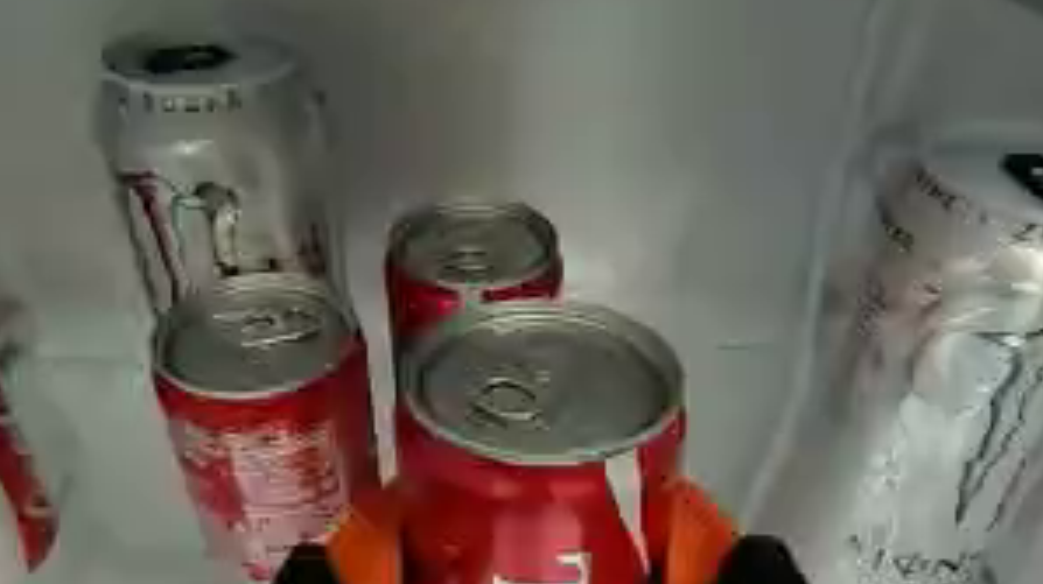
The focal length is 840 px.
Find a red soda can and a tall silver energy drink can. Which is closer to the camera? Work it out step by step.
Red soda can: pixel (537, 424), depth: about 13.7 cm
Tall silver energy drink can: pixel (1009, 274), depth: about 18.7 cm
Compare the depths: 13.7 < 18.7
Closer to the camera: red soda can
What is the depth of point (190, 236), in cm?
23.8
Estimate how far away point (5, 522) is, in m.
0.26
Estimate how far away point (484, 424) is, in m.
0.14
